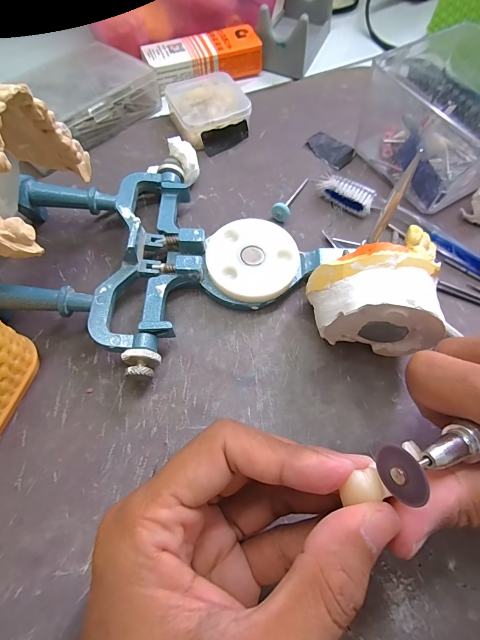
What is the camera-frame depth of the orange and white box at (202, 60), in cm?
28.9
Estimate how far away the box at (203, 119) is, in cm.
26.3
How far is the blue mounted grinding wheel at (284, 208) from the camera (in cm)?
23.5
